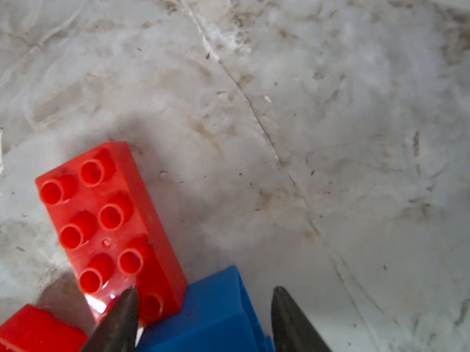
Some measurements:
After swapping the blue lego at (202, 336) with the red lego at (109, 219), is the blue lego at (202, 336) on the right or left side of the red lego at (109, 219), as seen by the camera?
left
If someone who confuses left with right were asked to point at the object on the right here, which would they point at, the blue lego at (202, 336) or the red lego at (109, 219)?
the red lego
